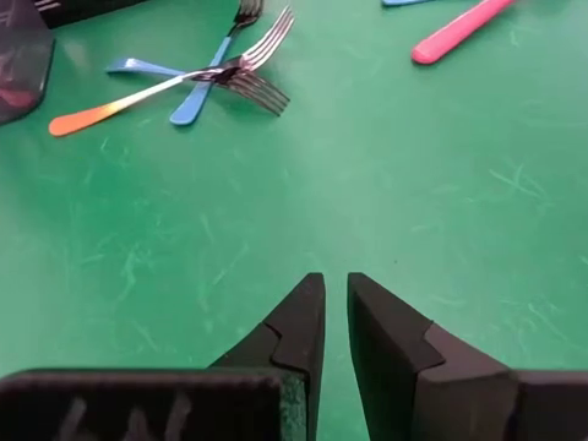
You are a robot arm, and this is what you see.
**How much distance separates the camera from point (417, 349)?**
65 mm

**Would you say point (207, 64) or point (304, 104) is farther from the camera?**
point (207, 64)

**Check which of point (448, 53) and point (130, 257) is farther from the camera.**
point (448, 53)

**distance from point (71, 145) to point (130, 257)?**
123 mm

